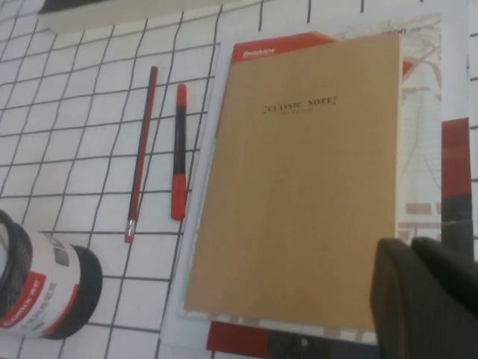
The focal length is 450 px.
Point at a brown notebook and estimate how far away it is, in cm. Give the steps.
Pixel: (306, 171)
Endpoints: (279, 320), (334, 41)
Size in the image = sqrt((334 - 279)^2 + (320 - 41)^2) = 284 px
True size ≈ 21.1 cm
Distance = focal length * true size / size in the image = 450 * 21.1 / 284 = 33.4 cm
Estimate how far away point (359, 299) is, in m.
0.27
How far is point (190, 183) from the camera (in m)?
0.39
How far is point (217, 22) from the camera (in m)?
0.46
